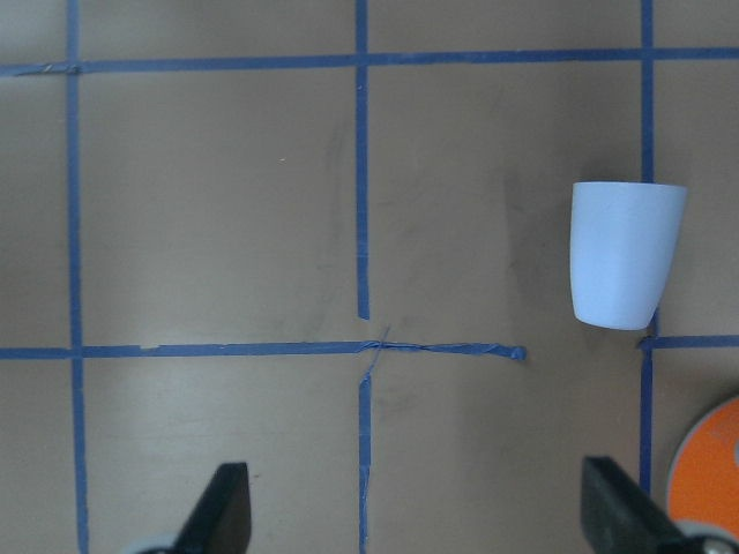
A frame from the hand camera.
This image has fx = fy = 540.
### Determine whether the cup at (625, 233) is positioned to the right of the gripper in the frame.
yes

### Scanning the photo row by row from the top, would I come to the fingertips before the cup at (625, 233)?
no

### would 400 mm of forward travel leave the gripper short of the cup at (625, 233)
no

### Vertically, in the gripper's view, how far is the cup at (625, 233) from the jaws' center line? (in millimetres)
up by 66 mm

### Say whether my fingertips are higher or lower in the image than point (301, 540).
higher

